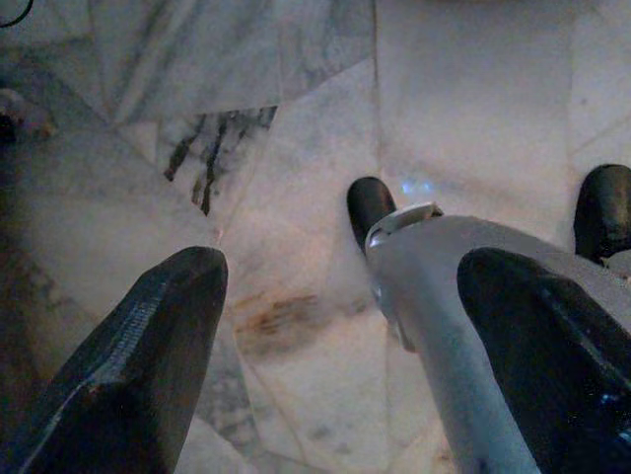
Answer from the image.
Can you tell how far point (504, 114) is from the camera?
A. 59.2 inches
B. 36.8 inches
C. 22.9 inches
C
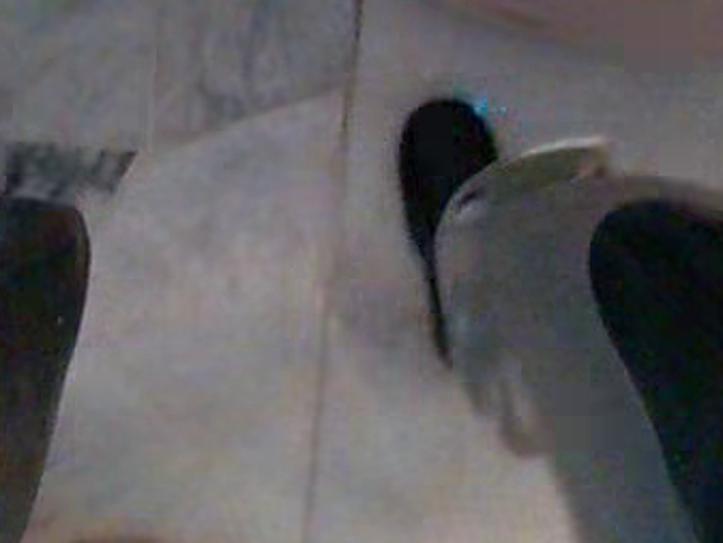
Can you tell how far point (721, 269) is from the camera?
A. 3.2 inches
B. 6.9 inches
A
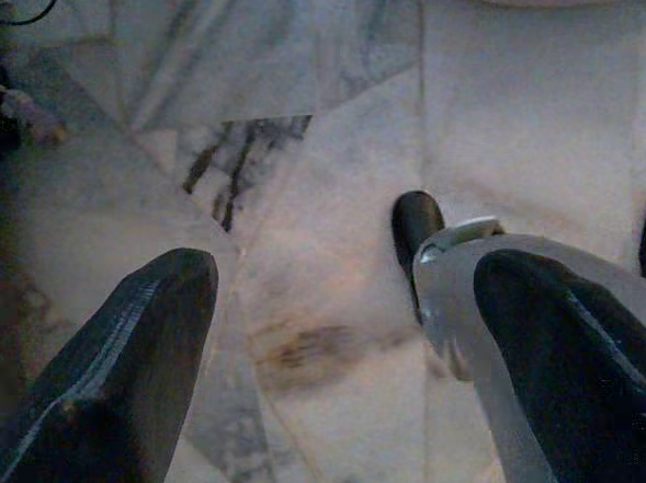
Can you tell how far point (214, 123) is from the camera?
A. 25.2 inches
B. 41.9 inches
A
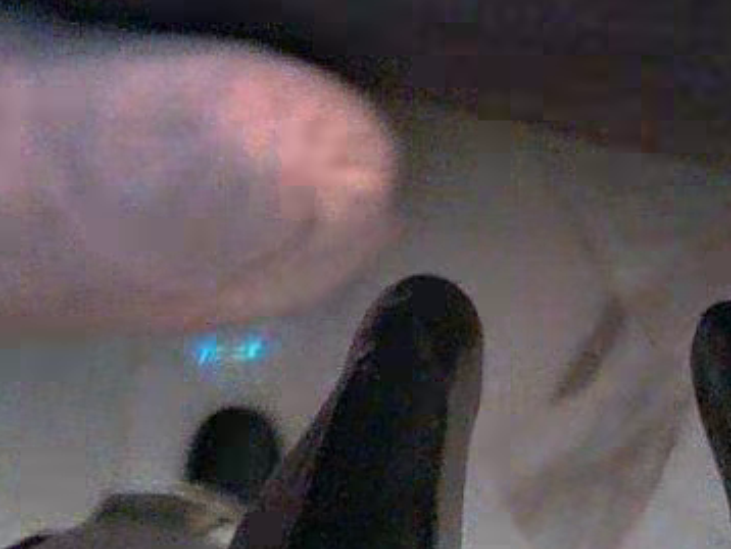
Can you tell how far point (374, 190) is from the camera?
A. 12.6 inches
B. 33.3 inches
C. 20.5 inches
A
